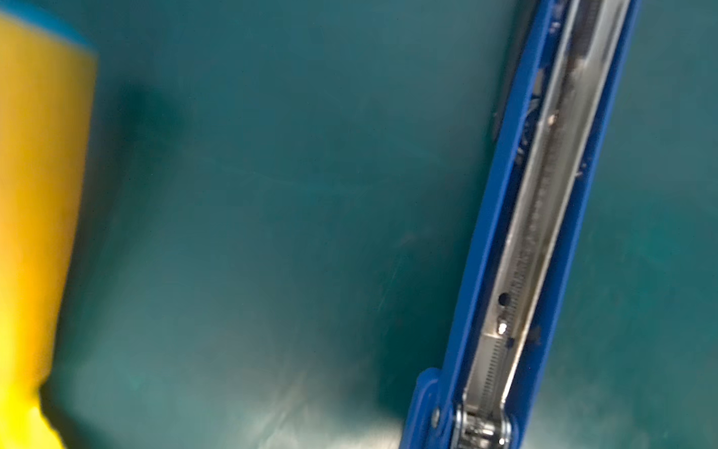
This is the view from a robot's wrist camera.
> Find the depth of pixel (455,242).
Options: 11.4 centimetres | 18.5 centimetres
11.4 centimetres
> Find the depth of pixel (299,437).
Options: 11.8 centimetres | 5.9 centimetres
11.8 centimetres
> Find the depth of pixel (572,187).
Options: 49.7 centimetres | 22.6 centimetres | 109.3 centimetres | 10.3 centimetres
10.3 centimetres
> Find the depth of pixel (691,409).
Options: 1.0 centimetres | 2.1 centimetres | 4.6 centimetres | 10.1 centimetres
10.1 centimetres
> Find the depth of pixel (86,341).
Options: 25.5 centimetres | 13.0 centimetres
13.0 centimetres
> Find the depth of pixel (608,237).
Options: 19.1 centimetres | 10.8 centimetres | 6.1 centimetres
10.8 centimetres
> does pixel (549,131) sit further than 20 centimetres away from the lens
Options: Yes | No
No
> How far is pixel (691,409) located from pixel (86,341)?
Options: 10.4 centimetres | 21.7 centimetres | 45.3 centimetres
21.7 centimetres
